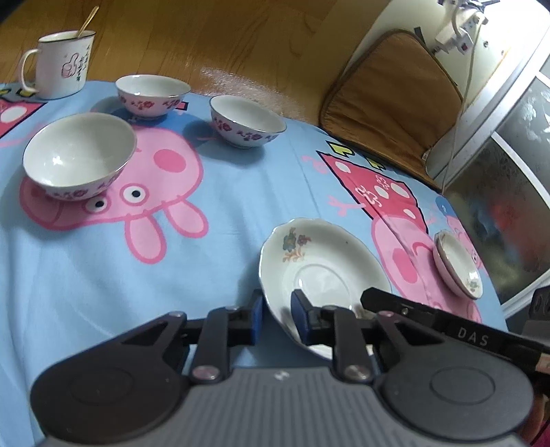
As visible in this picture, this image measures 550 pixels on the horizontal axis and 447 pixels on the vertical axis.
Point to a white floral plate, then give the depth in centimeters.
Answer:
(327, 271), 19.5 centimeters

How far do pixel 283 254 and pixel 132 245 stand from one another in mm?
106

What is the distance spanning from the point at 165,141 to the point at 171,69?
0.206 meters

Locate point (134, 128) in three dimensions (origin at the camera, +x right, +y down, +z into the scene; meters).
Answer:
(-0.154, -0.113, 0.220)

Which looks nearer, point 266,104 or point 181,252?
point 181,252

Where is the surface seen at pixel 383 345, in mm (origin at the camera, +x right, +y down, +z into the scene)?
(36, 39, 80)

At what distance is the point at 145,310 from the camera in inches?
5.05

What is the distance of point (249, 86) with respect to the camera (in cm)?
39.4

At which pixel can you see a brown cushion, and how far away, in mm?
(388, 102), 466 mm

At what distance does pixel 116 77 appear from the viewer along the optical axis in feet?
0.910

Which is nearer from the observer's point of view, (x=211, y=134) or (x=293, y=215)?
(x=293, y=215)

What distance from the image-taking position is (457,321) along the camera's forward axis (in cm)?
11.5

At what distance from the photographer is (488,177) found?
527 mm

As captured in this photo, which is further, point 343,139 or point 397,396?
point 343,139

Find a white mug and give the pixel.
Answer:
(65, 62)

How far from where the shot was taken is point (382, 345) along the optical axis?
81 millimetres

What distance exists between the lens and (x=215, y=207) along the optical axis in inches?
7.88

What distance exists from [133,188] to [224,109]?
0.153 metres

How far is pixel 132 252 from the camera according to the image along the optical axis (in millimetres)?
145

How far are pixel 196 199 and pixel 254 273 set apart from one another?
0.249ft
